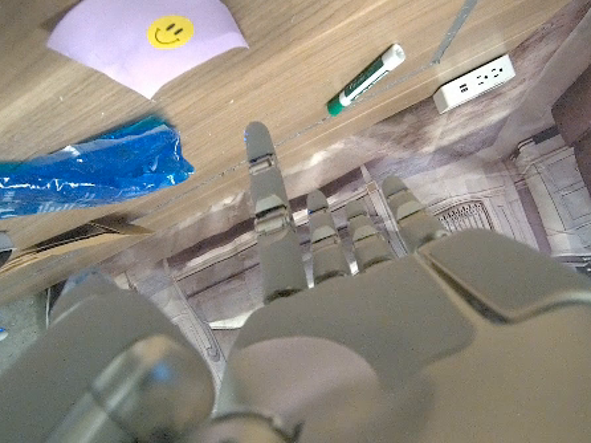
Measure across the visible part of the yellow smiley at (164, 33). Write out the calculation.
Real size: about 2.2 cm
Edge pixels: (147, 33), (192, 33)
Apparent size = 192 - 147 = 45 px
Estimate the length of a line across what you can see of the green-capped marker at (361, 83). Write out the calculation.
Real size: about 11.2 cm
Edge pixels: (328, 111), (402, 49)
Apparent size = sqrt((402 - 328)^2 + (111 - 49)^2) = 97 px
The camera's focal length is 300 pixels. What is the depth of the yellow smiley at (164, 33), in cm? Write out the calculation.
Distance from the camera = focal length * real size / apparent size = 300 * 2.2 / 45 = 14.7 cm
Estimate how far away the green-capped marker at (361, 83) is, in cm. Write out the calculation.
Distance from the camera = focal length * real size / apparent size = 300 * 11.2 / 97 = 34.6 cm
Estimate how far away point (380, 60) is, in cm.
31.6
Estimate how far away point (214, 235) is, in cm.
79.5
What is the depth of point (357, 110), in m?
0.519
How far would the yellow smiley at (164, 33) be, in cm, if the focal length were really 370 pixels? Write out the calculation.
Distance from the camera = focal length * real size / apparent size = 370 * 2.2 / 45 = 18.1 cm
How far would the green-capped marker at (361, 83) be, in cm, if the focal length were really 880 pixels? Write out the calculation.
Distance from the camera = focal length * real size / apparent size = 880 * 11.2 / 97 = 101.6 cm
